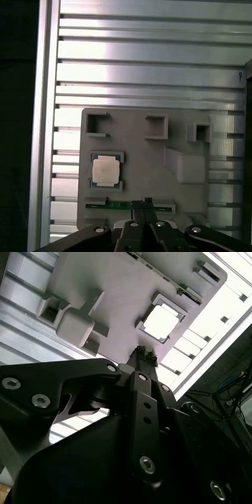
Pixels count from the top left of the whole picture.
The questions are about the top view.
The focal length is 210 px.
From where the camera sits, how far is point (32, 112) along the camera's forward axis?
1.218 meters

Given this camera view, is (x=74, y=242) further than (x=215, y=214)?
No

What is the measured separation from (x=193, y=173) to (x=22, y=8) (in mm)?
1424

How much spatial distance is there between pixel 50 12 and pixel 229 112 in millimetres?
359

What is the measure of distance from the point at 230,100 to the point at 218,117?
0.036 metres

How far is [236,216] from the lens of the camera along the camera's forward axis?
13.73 inches

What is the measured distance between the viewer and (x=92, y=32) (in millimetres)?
367

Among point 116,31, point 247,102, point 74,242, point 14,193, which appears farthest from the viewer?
point 14,193

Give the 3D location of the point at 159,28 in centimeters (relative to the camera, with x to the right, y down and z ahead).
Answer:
(5.8, -17.2, 36.4)

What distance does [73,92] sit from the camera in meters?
0.364

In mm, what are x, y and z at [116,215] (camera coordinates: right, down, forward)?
(-16, 148, 344)

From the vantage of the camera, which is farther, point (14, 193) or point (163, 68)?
point (14, 193)

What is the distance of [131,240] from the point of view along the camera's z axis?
9.2 cm

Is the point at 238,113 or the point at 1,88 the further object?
the point at 1,88

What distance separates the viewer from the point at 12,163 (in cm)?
120.3

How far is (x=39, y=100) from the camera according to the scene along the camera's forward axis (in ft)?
1.189

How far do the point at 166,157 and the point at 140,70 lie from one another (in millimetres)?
156

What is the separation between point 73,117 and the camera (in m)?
0.362

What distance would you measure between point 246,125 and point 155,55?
0.630 ft

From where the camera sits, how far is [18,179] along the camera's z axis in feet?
3.923

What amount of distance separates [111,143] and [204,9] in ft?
0.937

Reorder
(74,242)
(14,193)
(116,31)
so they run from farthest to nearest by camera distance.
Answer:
(14,193), (116,31), (74,242)

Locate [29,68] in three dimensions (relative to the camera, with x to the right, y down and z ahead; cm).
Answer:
(-56.2, -33.6, 122.4)
